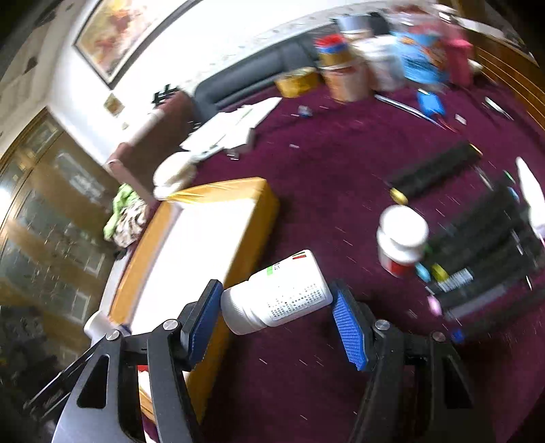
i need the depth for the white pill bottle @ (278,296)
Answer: The white pill bottle @ (278,296) sits about 10.1cm away.
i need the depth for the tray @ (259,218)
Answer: The tray @ (259,218) sits about 23.3cm away.
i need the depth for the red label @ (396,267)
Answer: The red label @ (396,267) sits about 14.0cm away.
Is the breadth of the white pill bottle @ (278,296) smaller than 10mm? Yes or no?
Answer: No.
